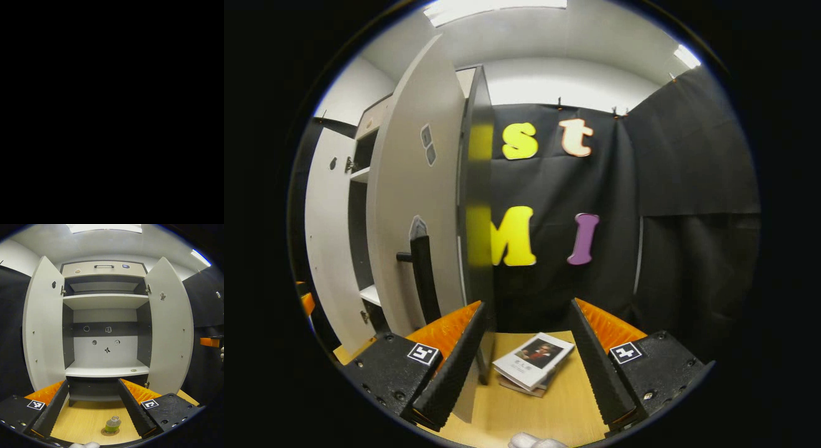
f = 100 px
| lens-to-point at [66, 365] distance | 20.2 in |
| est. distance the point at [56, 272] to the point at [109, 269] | 10.9 in |
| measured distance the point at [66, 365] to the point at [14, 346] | 23.1 in |
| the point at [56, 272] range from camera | 12.4 in |
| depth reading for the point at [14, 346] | 21.8 in |
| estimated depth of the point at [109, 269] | 17.0 in |
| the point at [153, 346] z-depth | 18.5 in |
